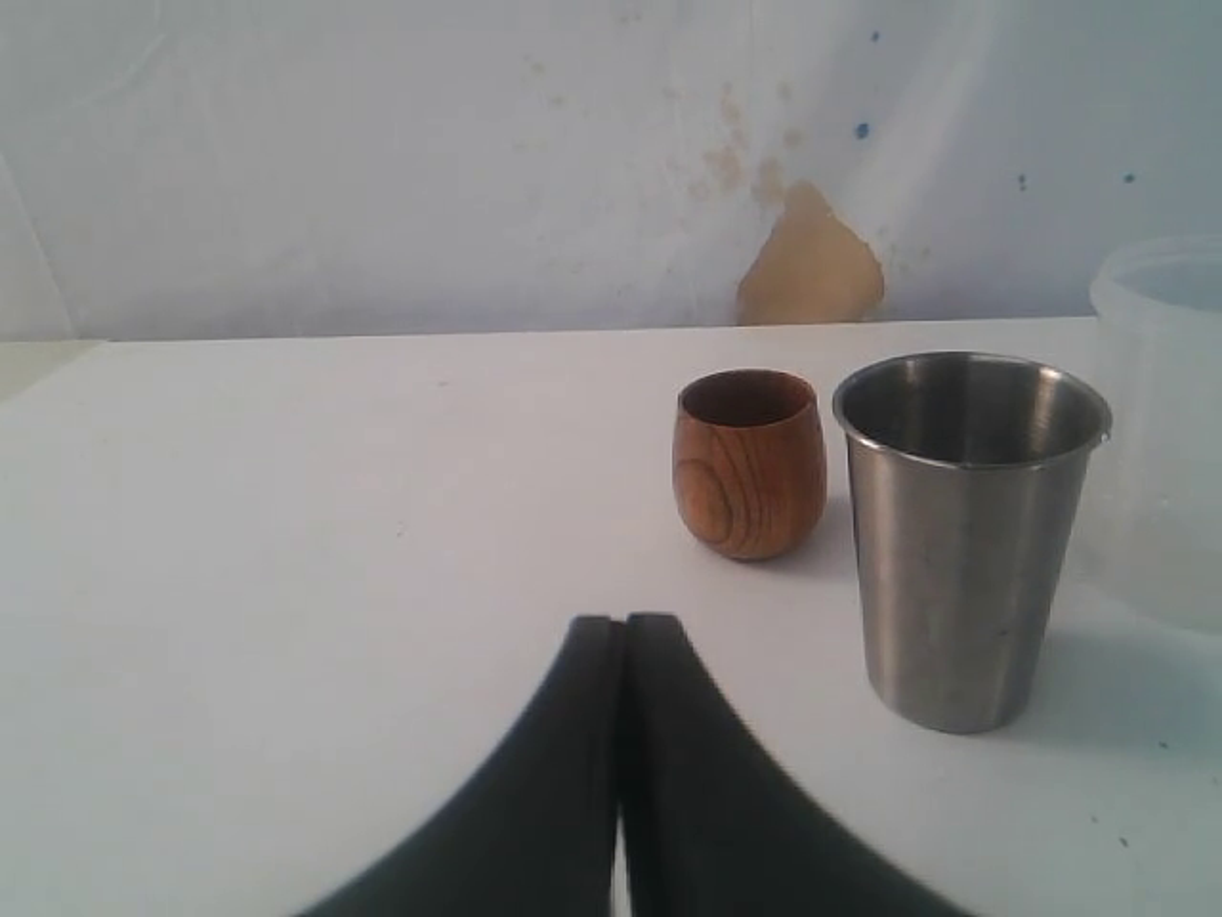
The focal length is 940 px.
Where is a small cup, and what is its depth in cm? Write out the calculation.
Position in the image: (749, 469)
Edges: (749, 369), (749, 558)
Span in the image = 558 - 369 = 189 px
Real span ≈ 9.2 cm
Distance = focal length × real span / span in the image = 940 × 9.2 / 189 = 45.8 cm
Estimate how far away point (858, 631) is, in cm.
40.8
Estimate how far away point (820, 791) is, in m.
0.333
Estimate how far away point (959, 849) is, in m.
0.309
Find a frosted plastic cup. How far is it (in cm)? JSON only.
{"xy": [1152, 501], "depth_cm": 38.2}
